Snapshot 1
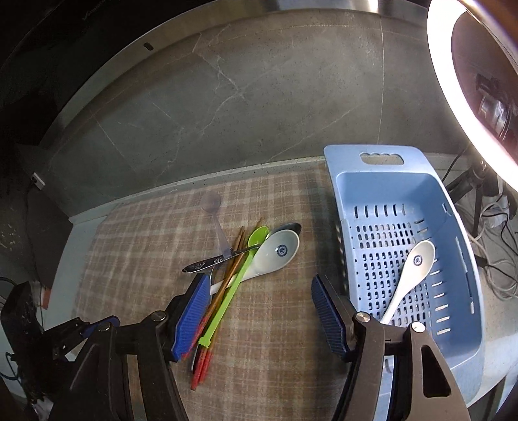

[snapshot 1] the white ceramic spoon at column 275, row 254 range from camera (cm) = 24
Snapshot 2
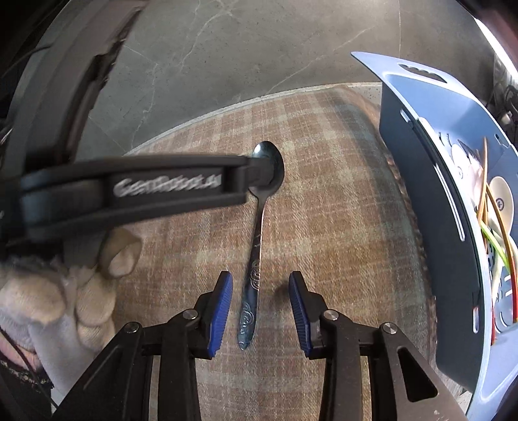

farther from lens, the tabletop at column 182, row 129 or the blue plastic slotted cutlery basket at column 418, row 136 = tabletop
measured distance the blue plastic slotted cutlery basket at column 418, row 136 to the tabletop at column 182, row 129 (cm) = 27
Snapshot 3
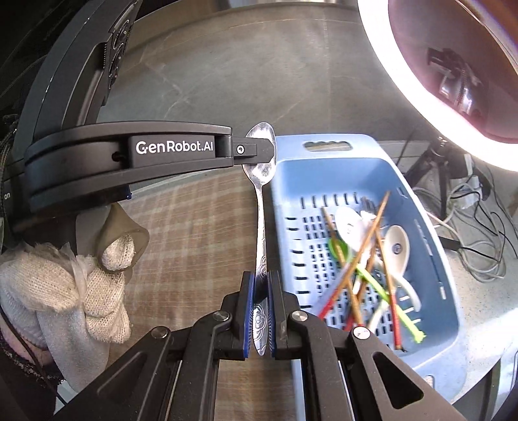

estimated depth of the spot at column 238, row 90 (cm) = 28
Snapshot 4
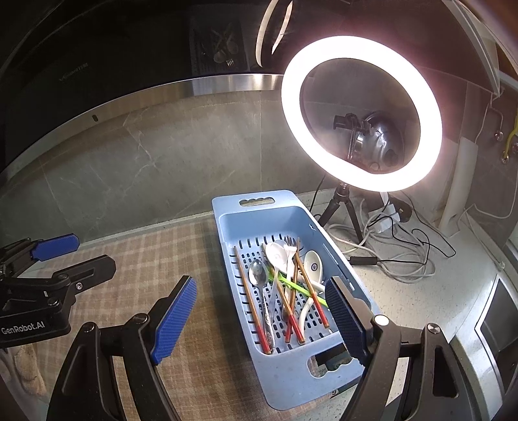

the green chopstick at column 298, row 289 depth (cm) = 30
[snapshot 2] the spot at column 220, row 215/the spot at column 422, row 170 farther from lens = spot at column 220, row 215
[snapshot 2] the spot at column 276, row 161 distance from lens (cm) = 16
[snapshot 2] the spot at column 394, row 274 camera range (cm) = 11
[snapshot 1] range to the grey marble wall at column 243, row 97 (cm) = 29
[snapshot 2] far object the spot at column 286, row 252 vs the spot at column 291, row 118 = spot at column 291, row 118
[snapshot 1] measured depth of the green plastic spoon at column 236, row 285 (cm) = 23
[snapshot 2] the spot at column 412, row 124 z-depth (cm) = 9
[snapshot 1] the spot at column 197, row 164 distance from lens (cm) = 42
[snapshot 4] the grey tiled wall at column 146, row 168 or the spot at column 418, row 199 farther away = spot at column 418, row 199
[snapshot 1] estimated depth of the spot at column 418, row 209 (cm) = 24
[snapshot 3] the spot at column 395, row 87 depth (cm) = 26
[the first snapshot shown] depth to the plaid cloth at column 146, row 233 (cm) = 33
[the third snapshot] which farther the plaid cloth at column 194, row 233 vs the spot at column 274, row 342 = plaid cloth at column 194, row 233
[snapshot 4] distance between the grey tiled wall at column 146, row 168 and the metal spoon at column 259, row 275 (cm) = 34
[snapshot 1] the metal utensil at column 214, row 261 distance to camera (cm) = 24
